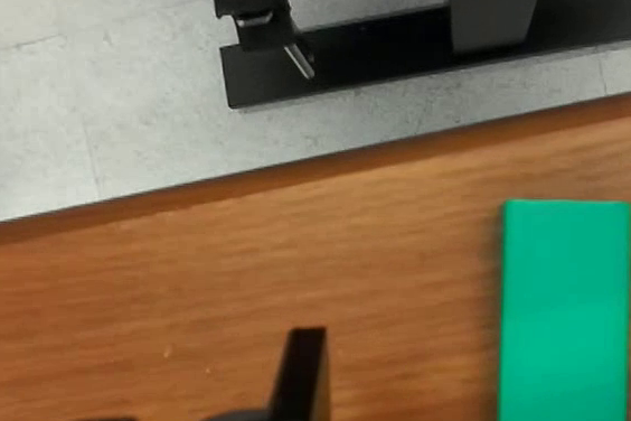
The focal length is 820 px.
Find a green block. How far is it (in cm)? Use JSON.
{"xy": [567, 335], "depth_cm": 20.2}
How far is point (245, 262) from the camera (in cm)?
21.7
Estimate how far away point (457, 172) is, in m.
0.212
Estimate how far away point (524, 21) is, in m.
0.837
